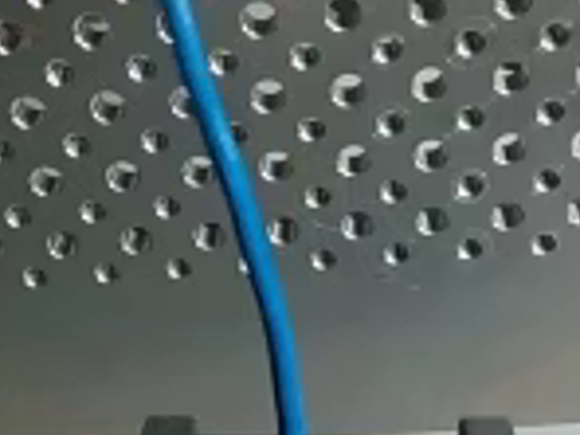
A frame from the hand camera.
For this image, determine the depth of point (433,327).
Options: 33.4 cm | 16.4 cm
33.4 cm

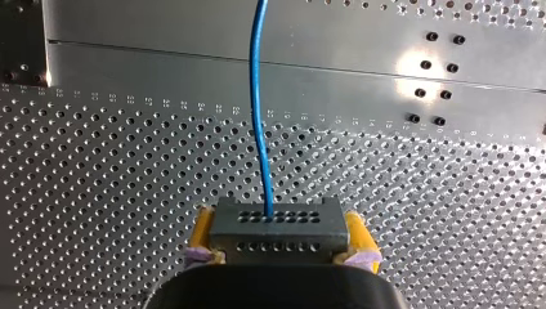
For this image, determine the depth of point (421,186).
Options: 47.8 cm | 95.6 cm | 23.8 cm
47.8 cm

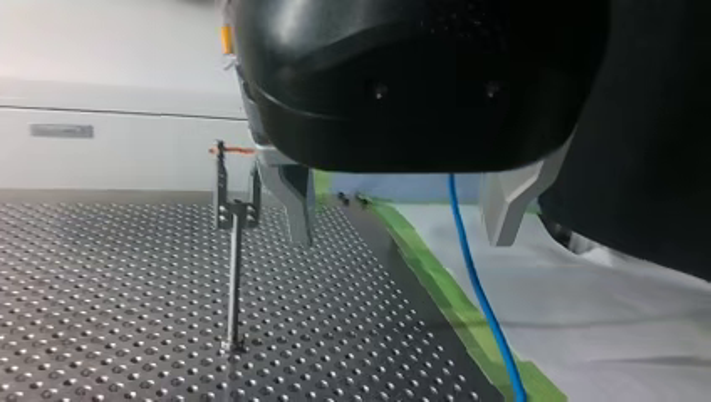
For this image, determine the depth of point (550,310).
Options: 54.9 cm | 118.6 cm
54.9 cm

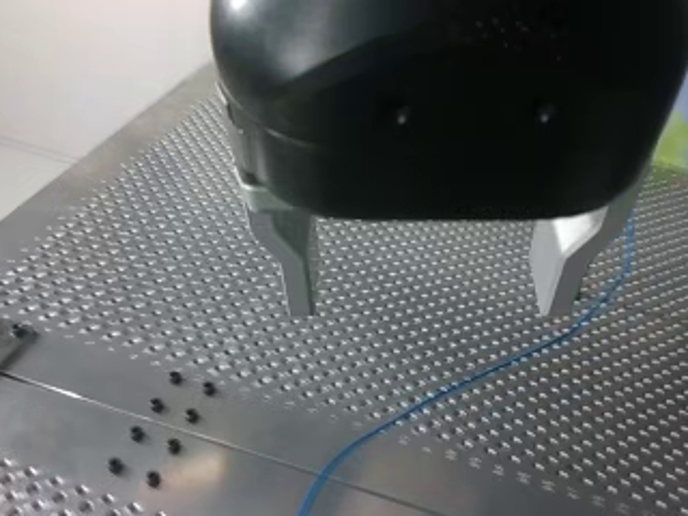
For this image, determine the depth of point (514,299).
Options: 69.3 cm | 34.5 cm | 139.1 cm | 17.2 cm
69.3 cm

